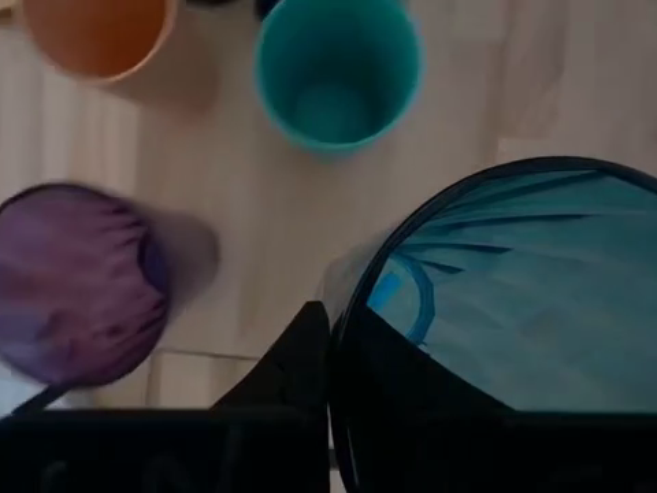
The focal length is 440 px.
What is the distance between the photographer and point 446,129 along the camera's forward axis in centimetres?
37.9

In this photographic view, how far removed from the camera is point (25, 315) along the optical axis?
196mm

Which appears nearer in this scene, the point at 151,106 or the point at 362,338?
the point at 362,338

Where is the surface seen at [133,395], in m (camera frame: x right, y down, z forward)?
(-0.177, 0.134, 0.387)

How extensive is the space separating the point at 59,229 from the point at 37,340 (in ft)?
0.176

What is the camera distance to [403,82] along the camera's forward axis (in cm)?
22.4

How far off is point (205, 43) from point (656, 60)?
0.364m

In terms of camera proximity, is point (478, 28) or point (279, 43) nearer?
point (279, 43)

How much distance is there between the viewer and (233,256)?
0.340 metres

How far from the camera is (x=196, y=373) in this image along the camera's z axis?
0.387 meters

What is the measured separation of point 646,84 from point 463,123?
15.2cm

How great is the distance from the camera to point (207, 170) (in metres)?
0.335

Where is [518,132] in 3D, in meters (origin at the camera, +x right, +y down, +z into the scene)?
(0.158, -0.096, 0.381)

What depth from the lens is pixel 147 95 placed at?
0.334 meters

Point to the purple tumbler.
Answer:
(70,285)

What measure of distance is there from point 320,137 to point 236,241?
0.336ft

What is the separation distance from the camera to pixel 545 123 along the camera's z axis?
38.1 centimetres

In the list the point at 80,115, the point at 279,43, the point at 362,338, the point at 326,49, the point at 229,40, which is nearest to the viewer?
the point at 362,338
